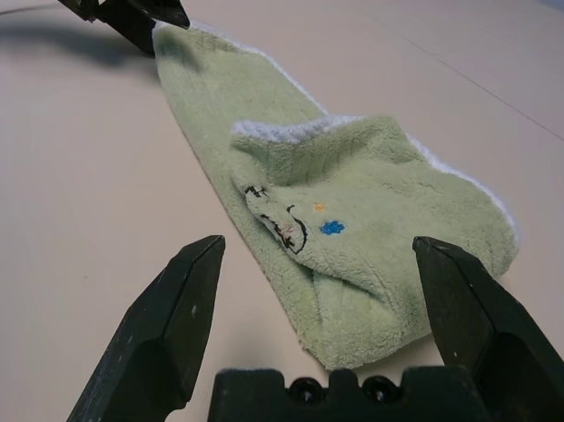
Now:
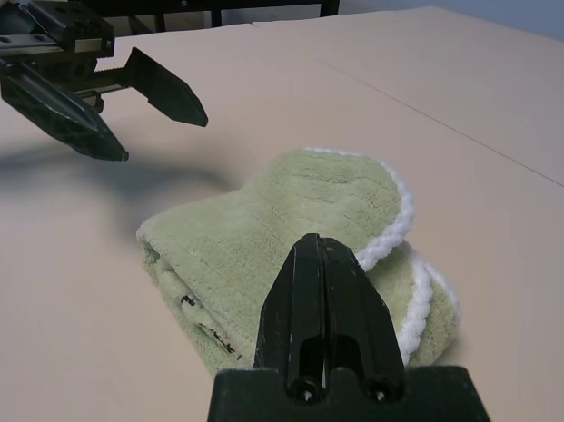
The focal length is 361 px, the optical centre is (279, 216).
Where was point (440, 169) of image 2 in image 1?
[485, 140]
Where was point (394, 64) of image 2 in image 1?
[440, 31]
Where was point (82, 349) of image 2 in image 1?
[138, 261]
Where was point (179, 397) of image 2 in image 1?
[236, 317]
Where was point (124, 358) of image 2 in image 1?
hidden
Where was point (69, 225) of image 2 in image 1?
[117, 140]
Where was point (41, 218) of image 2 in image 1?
[88, 129]
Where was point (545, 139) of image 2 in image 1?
out of view
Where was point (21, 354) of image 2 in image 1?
[78, 257]
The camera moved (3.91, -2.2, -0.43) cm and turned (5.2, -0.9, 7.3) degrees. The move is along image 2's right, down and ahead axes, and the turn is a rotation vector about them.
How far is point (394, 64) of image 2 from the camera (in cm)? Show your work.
Same point in image 1: (440, 31)
Lens distortion: small
With the camera's turn undone = (440, 31) rotated by (-5.2, 0.9, -7.3) degrees = (418, 51)
Shift in x = 418 - 394 = 24 px
Pixels from centre = 418 - 279 = 139 px
Depth = (focal length * move right - pixels from centre * move ahead) / shift = (361 * 3.91 - 139 * (-0.43)) / 24 = (1411.51 - (-59.77)) / 24 = 1471.28 / 24 = 61.3 cm
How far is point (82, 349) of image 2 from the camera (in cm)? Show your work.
Same point in image 1: (138, 261)
Lens distortion: small
With the camera's turn undone = (138, 261) rotated by (-5.2, 0.9, -7.3) degrees = (151, 312)
Shift in x = 151 - 82 = 69 px
Pixels from centre = 151 - 279 = -128 px
Depth = (focal length * move right - pixels from centre * move ahead) / shift = (361 * 3.91 - (-128) * (-0.43)) / 69 = (1411.51 - 55.04) / 69 = 1356.47 / 69 = 19.7 cm
